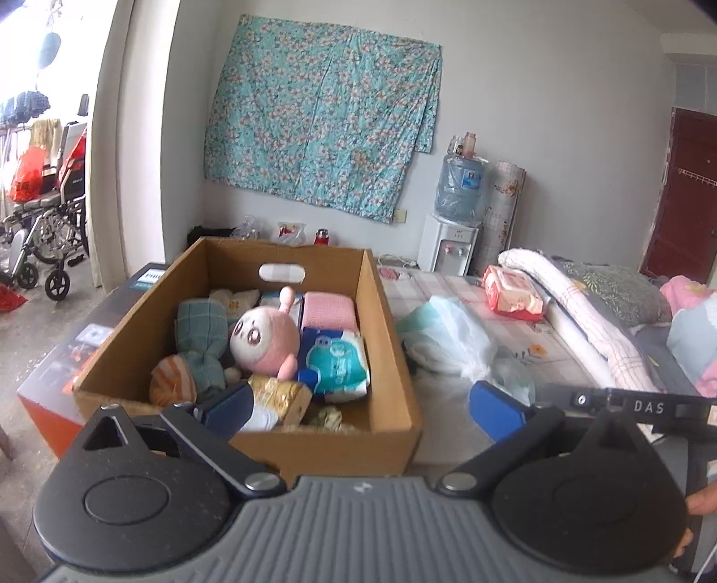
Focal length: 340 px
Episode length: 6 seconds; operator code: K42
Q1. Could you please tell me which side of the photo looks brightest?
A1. The left side looks brightest, with strong light around the opening there.

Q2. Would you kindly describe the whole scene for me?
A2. A black gripper is in front of an open cardboard box holding a pink plush toy, folded cloths and several packets. Behind it is a room with pale walls, a floral cloth hung up, a water dispenser and some bedding. A wheelchair stands in the bright area on the left.

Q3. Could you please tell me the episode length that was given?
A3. The episode length given is 6 seconds.

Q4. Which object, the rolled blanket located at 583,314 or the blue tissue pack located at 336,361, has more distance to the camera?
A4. The rolled blanket

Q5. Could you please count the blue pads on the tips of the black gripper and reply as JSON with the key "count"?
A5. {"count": 2}

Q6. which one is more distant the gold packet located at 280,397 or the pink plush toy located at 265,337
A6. The pink plush toy

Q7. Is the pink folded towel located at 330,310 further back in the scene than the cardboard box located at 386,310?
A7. Yes

